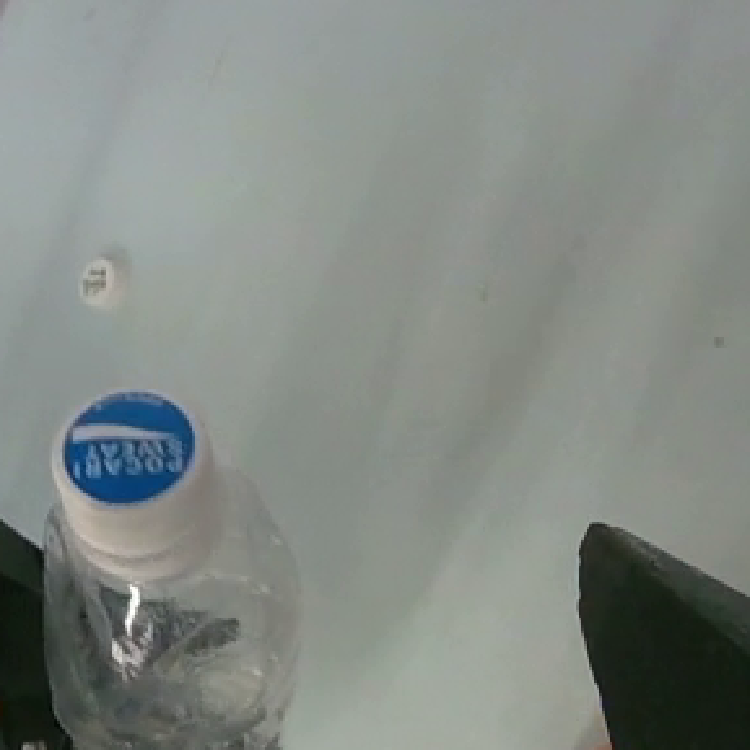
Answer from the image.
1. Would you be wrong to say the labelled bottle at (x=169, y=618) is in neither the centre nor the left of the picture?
yes
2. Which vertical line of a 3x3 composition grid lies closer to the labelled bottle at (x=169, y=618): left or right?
left
